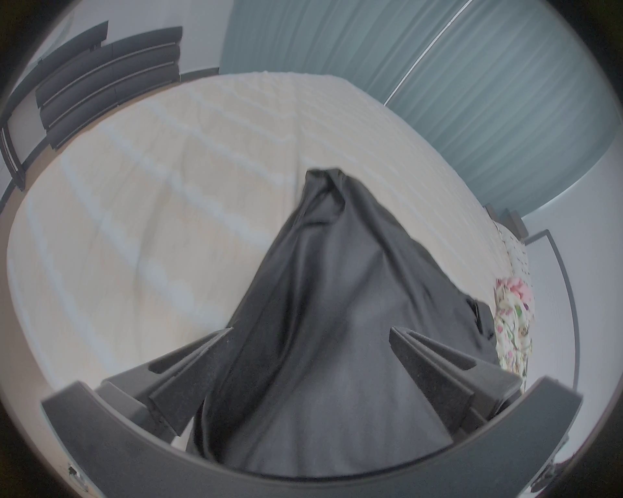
[INFO] est. distance the spot at pixel (x=258, y=189) to the spot at pixel (x=285, y=128) (centimeters): 15
[INFO] range to the spot at pixel (x=275, y=399) (centimeters): 9
[INFO] the spot at pixel (x=299, y=369) depth estimate (centimeters): 11
[INFO] estimated depth of the spot at pixel (x=285, y=128) (centimeters): 23
